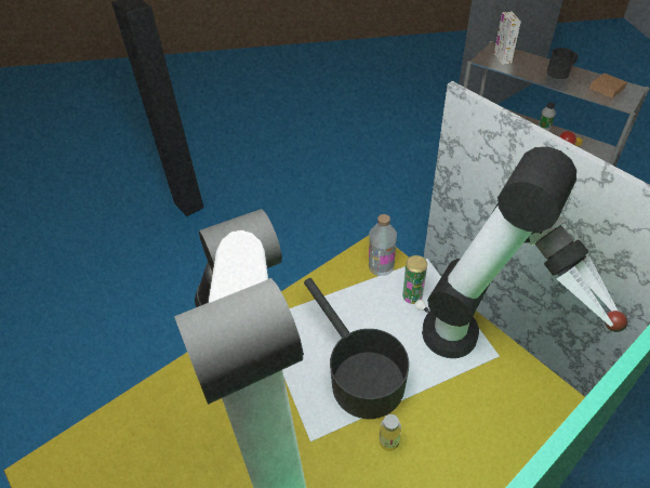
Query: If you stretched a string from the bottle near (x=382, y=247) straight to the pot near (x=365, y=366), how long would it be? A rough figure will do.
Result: 1 ft.
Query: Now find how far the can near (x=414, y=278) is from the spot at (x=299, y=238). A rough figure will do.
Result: 5 ft.
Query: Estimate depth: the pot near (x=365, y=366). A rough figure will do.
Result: 4 ft.
